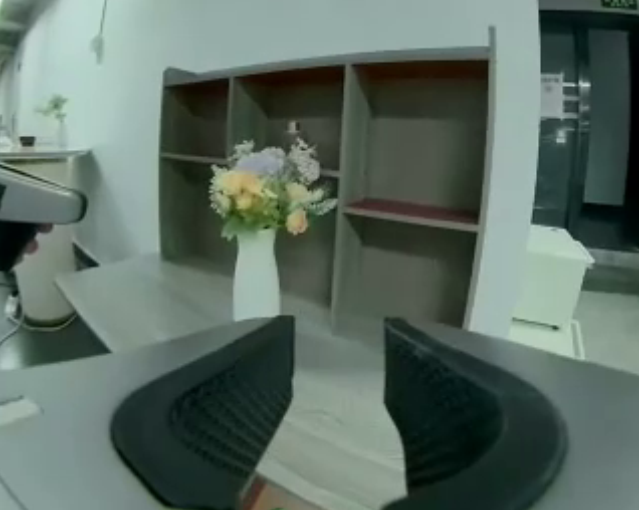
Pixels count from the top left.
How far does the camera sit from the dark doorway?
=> The dark doorway sits about 217.8 cm away.
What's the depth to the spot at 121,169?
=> I'd estimate 123.7 cm.
